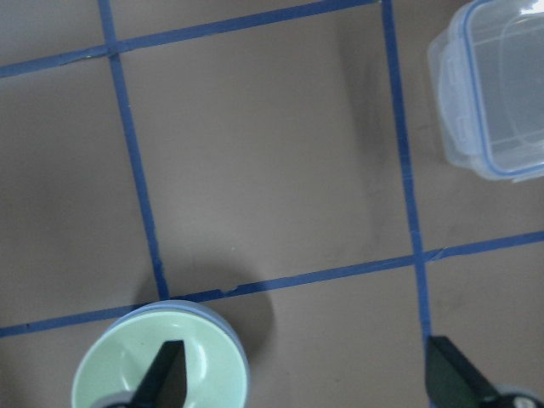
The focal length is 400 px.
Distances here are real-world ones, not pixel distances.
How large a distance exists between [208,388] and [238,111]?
0.259m

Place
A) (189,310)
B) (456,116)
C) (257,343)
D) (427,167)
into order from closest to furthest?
(456,116) < (189,310) < (427,167) < (257,343)

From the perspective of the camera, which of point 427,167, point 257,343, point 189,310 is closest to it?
point 189,310

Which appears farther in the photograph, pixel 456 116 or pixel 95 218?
pixel 95 218

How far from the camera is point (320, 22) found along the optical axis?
34.6 centimetres

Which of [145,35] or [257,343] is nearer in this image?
[145,35]

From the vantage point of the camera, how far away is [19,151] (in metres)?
0.363

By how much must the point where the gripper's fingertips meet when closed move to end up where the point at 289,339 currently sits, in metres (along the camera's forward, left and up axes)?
(0.228, -0.004, -0.075)

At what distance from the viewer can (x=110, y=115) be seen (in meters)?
0.358

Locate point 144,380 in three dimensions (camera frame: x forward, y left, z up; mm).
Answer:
(116, 38, -52)

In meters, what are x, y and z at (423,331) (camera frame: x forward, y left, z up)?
(0.385, -0.146, -0.124)

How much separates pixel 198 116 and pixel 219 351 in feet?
0.711

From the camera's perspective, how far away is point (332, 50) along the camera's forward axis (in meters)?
0.350

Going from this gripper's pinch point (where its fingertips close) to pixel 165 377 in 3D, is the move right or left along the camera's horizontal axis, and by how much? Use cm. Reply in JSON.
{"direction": "left", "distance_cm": 4.5}

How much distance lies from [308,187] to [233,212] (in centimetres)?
7.4

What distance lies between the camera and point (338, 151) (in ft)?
1.188

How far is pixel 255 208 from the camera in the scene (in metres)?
0.370

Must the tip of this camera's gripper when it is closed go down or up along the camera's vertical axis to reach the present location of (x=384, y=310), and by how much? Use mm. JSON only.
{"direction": "down", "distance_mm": 46}

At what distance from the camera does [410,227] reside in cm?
37.1

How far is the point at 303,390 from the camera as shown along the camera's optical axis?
396 mm

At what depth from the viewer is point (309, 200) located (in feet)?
1.208

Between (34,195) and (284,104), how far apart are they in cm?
24.7

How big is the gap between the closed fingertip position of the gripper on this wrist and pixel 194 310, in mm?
198

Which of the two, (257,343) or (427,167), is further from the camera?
(257,343)

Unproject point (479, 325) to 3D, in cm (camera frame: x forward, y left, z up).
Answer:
(38.4, -20.1, -11.9)

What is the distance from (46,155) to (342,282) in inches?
11.82

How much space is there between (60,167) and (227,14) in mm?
206
